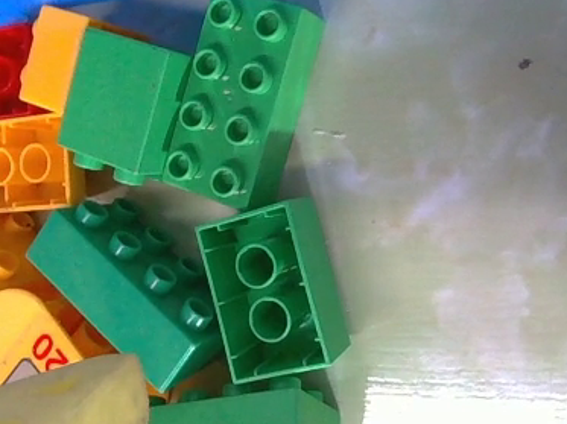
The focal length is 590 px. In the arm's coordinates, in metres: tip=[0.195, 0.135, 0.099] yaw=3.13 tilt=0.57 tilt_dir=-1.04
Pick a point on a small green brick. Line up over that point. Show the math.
Small green brick: at (236, 120)
Going straight down, the gripper lands at: (461, 279)
Error right in the picture ≈ -0.062 m
Error up in the picture ≈ 0.049 m
Picture right, in the arm's axes = (cos(yaw), sin(yaw)) = (cos(3.13), sin(3.13)) = (-1.000, 0.012)
Picture up, in the arm's axes = (-sin(yaw), cos(yaw)) = (-0.012, -1.000)
Move = error right × picture right + error up × picture up = -0.062 × (-1.000, 0.012) + 0.049 × (-0.012, -1.000) = (0.061, -0.050) m
New position = tip + move = (0.195, 0.135) + (0.061, -0.050) = (0.256, 0.085) m
Length of the move = √(0.061² + (-0.050)²) = 0.079 m
Lined up to begin with (within 0.02 m)? 0.079 ≥ 0.02, so no
